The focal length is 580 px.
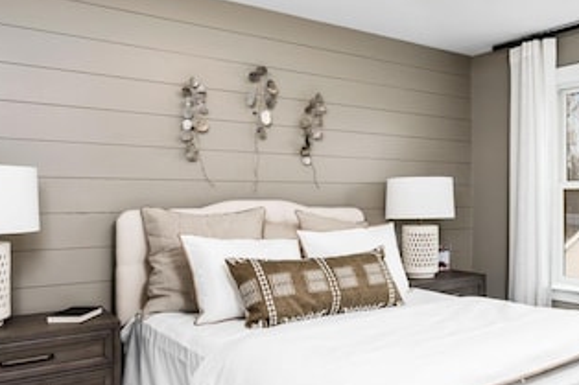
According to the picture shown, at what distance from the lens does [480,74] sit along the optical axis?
15.0 ft

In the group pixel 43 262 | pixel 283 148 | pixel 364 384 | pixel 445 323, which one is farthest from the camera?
pixel 283 148

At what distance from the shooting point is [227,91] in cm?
360

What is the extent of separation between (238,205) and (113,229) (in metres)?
0.67

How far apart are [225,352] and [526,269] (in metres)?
2.68

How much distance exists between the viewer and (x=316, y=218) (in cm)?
351

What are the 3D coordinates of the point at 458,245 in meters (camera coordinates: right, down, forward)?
(1.38, 0.44, 4.58)

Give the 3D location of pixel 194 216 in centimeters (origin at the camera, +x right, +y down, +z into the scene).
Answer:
(-48, 13, 320)

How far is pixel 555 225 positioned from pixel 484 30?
4.85 feet

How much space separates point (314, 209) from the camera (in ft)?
12.4

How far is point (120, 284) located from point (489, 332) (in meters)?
1.90

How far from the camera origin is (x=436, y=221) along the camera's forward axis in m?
4.44

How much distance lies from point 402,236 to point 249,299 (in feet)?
5.78

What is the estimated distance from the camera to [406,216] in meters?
3.88

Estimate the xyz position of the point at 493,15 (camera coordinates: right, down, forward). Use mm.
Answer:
(1323, -1147, 3626)

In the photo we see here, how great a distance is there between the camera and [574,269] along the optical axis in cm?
398

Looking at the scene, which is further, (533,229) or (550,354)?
(533,229)

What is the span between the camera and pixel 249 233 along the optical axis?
10.7 ft

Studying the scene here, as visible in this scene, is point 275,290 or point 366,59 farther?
point 366,59

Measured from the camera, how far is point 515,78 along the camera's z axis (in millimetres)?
4138

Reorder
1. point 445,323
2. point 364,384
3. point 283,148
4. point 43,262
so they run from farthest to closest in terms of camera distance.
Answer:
1. point 283,148
2. point 43,262
3. point 445,323
4. point 364,384

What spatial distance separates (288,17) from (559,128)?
209 cm
